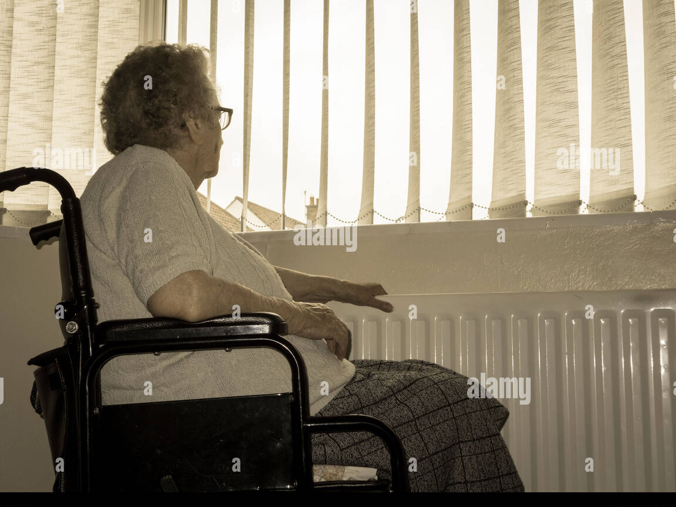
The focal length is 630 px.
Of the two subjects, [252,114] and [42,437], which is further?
[252,114]

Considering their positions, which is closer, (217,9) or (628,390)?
(628,390)

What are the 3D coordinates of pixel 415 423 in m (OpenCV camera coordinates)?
(0.13, 0.28, 1.03)

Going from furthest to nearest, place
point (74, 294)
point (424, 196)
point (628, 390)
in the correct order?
point (424, 196) > point (628, 390) > point (74, 294)

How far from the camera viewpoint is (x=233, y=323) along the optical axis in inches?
32.9

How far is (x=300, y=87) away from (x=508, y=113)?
2.26 ft

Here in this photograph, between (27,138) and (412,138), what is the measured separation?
1.28 m

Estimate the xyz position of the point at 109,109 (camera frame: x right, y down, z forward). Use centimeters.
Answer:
(-44, -28, 121)

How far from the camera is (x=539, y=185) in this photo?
184 centimetres

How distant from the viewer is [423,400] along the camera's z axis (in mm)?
1071

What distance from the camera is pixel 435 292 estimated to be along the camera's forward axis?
193cm

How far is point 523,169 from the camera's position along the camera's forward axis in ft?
6.06

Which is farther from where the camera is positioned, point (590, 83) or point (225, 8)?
point (225, 8)

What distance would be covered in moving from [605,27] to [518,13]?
0.25 m

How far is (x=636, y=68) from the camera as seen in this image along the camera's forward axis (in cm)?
184

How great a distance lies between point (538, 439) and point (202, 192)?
1.32 m

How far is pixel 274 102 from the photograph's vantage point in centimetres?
214

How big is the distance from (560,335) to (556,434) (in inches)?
10.3

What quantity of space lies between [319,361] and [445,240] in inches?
35.3

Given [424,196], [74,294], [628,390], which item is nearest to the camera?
[74,294]

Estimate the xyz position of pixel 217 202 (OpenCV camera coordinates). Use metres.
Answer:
(-0.42, -0.18, 2.19)

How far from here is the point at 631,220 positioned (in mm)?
1739

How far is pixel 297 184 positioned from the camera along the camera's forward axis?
2095 mm
